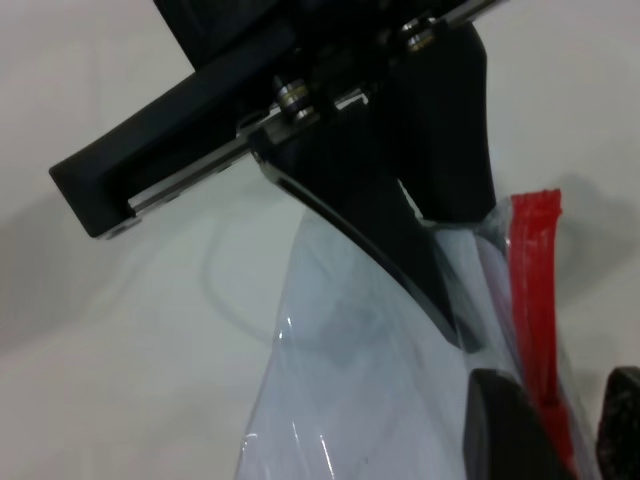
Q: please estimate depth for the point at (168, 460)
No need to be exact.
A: The point at (168, 460) sits about 33 centimetres away.
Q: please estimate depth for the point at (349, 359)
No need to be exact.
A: The point at (349, 359) sits about 31 centimetres away.
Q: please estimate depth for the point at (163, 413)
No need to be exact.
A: The point at (163, 413) sits about 34 centimetres away.
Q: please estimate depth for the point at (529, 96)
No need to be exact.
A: The point at (529, 96) sits about 34 centimetres away.
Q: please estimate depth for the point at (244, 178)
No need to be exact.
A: The point at (244, 178) sits about 39 centimetres away.
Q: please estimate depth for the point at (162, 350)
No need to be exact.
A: The point at (162, 350) sits about 36 centimetres away.
